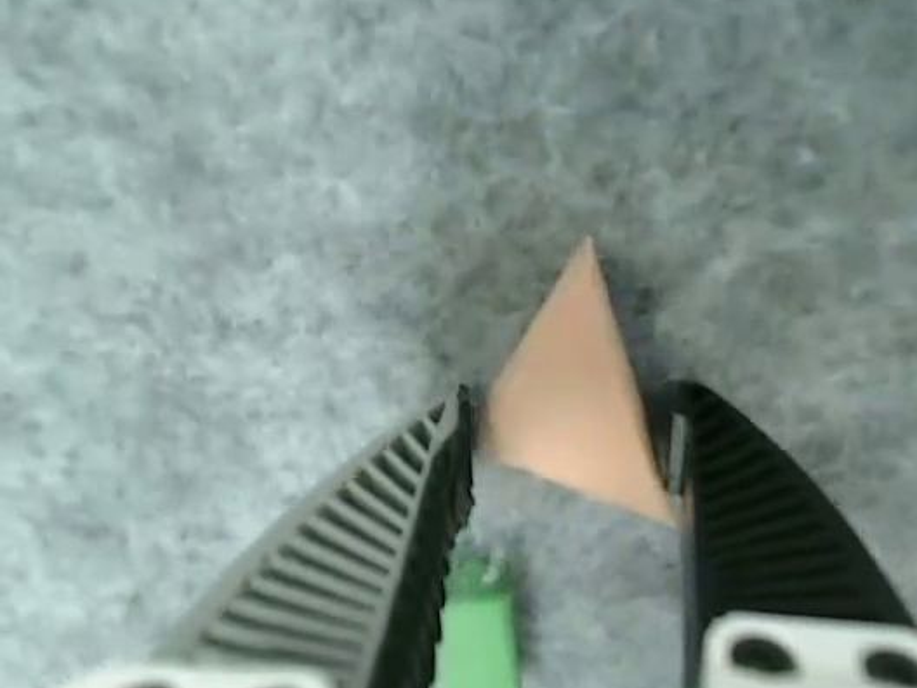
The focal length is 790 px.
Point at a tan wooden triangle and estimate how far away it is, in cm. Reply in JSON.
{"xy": [573, 365], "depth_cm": 11.3}
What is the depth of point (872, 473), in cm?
13.4
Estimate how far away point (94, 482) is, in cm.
13.4
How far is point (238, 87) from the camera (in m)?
0.104
